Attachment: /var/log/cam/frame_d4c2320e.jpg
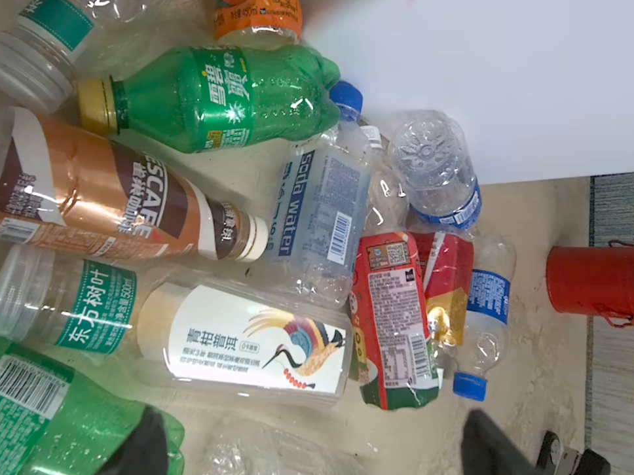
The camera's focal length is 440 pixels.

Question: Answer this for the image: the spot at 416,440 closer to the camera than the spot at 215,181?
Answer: no

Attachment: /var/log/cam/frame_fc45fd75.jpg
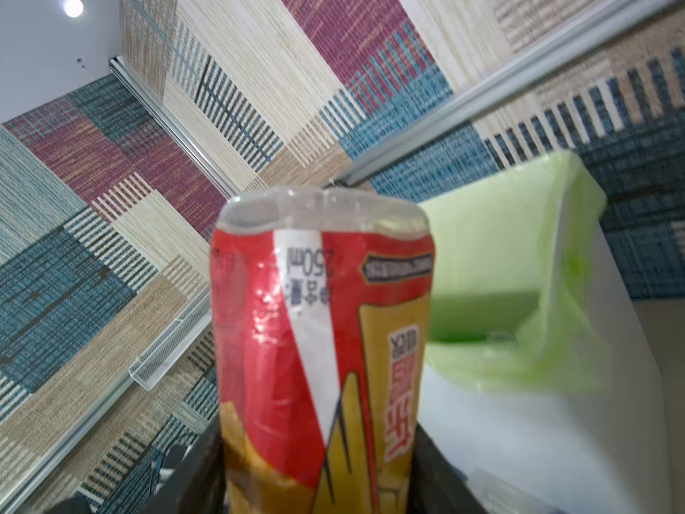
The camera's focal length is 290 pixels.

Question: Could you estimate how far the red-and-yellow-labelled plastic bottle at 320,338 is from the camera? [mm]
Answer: 59

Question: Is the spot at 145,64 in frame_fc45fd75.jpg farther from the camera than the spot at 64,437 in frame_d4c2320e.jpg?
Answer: yes

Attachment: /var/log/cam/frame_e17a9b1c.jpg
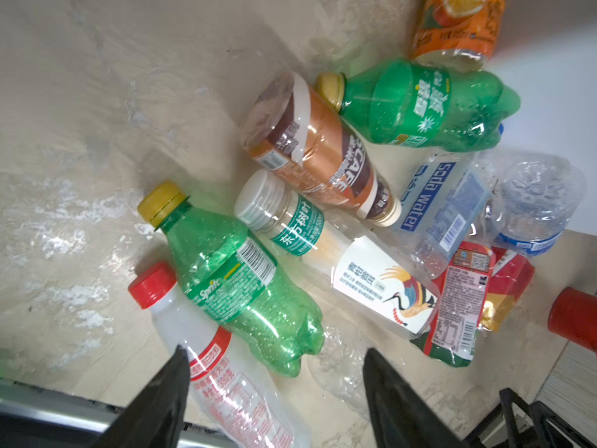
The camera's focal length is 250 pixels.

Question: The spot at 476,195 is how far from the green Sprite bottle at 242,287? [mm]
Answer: 232

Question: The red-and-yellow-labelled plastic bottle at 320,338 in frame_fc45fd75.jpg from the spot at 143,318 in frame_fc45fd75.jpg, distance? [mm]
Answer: 786

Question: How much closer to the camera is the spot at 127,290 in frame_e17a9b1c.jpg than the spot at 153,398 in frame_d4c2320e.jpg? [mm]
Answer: 104

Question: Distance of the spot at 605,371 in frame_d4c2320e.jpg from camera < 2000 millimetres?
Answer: yes

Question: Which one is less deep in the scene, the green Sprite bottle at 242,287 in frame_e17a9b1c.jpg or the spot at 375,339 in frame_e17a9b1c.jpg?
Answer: green Sprite bottle at 242,287 in frame_e17a9b1c.jpg

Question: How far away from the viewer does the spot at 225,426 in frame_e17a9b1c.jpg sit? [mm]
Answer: 184

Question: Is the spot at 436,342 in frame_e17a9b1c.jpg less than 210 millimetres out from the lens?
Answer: no

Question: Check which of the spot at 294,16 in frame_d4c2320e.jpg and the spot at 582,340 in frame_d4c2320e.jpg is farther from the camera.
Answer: spot at 582,340 in frame_d4c2320e.jpg

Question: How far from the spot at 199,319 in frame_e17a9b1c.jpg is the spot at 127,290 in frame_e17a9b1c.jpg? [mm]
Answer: 62

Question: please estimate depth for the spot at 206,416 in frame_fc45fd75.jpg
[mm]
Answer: 735

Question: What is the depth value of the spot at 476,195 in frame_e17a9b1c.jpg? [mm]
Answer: 252

